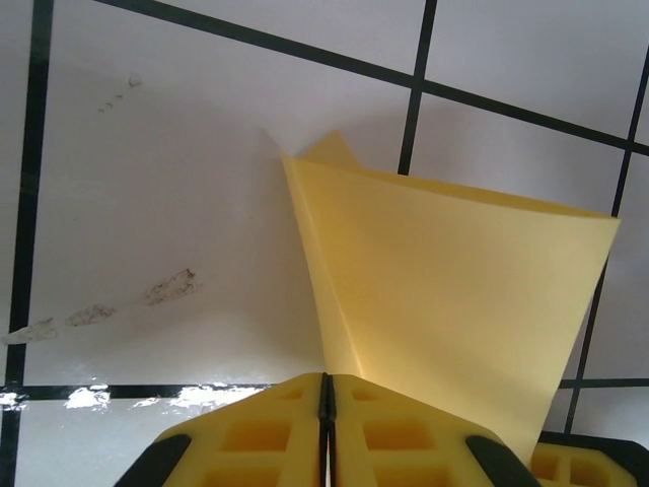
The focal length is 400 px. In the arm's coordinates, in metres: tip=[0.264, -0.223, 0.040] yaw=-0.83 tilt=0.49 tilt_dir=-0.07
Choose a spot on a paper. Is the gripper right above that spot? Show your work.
Paper: pixel (456, 274)
Where the gripper would land: (290, 344)
Gap right in the picture ≈ 0.043 m
Gap up in the picture ≈ 0.023 m
Picture right, in the arm's axes = (cos(yaw), sin(yaw)) = (cos(-0.83), sin(-0.83)) = (0.675, -0.738)
Picture up, in the arm's axes = (-sin(yaw), cos(yaw)) = (0.738, 0.675)
Move = gap right * picture right + gap up * picture up = 0.043 * (0.675, -0.738) + 0.023 * (0.738, 0.675) = (0.046, -0.016) m
New position = tip + move = (0.264, -0.223) + (0.046, -0.016) = (0.310, -0.239) m
Length of the move = sqrt(0.046^2 + (-0.016)^2) = 0.049 m
Lined up (within 0.02 m)? 0.049 >= 0.02, so no
